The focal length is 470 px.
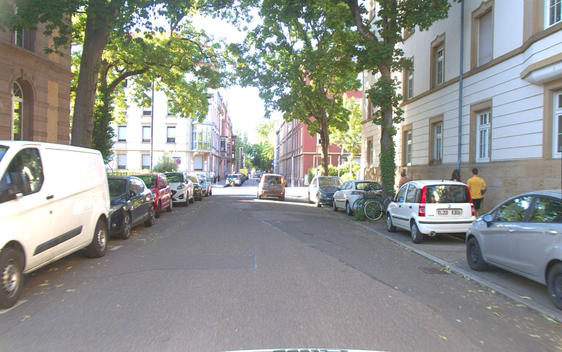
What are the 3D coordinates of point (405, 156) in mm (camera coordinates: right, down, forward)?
(6199, -823, 24453)

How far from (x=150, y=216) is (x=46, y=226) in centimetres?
723

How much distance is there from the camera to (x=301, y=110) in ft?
111

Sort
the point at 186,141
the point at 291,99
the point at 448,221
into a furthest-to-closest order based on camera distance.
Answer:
the point at 186,141, the point at 291,99, the point at 448,221

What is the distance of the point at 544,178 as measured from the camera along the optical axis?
41.0 ft

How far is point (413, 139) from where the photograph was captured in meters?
23.0

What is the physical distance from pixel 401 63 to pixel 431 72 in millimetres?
5054

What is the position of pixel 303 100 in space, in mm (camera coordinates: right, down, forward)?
(1159, -4489, 30561)

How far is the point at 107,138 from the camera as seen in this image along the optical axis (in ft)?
101

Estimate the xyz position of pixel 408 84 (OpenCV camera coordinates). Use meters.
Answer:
(6.37, -4.36, 24.46)

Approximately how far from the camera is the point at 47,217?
6473 mm

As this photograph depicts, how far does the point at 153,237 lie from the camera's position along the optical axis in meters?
11.5

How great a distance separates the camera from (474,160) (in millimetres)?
16690

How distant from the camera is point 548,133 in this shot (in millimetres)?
12486

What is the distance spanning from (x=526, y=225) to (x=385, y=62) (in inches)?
403

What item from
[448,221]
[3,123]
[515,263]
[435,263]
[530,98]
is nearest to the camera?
[515,263]

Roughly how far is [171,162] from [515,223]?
4760 cm

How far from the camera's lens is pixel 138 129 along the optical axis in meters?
60.3

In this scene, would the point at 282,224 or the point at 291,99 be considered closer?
the point at 282,224

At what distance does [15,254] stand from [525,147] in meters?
12.9

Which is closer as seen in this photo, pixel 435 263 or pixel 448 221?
pixel 435 263

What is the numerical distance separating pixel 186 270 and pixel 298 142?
5867 centimetres
